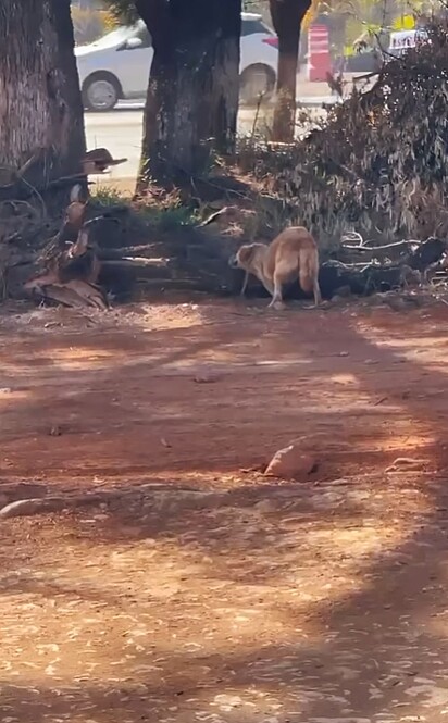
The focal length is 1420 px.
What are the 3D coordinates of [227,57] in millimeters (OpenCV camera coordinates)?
(40, -3226, 15016)

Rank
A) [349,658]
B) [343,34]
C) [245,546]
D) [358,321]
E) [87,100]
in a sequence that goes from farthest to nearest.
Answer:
1. [343,34]
2. [87,100]
3. [358,321]
4. [245,546]
5. [349,658]

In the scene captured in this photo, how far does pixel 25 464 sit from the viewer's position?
265 inches

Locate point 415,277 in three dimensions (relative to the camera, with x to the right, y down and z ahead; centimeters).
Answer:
(161, -70, 1188)

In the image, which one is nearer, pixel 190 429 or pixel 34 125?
pixel 190 429

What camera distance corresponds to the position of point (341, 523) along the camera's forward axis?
545 cm

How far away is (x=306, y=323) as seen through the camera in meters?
10.7

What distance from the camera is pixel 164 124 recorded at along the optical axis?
1493 cm

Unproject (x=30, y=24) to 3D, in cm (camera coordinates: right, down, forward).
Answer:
(-176, -308, 1294)

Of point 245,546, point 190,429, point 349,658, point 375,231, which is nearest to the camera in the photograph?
point 349,658

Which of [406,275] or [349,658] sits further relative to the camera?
[406,275]

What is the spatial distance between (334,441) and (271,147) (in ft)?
27.5

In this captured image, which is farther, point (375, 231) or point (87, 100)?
point (87, 100)

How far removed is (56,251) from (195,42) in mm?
4193

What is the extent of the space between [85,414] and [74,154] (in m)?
6.14

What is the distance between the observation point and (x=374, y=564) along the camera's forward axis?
4914mm

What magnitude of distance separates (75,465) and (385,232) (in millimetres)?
6856

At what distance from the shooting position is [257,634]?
14.0 feet

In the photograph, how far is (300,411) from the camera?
7.69 metres

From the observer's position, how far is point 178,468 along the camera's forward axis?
6613mm

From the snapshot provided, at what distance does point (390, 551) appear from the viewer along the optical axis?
5.06 m

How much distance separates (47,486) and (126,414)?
1.58 meters

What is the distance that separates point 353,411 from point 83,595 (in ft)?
10.6
